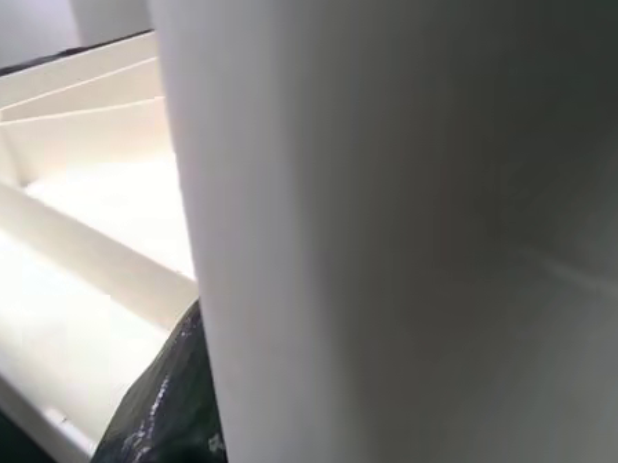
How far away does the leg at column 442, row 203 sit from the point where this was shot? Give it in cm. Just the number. 4.6
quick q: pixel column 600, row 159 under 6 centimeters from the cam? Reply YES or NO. YES.
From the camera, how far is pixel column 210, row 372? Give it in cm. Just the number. 6.5
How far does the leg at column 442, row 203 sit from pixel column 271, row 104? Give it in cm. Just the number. 1.6
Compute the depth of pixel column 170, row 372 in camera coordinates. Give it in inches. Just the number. 2.6
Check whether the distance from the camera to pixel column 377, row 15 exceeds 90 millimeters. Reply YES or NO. NO.
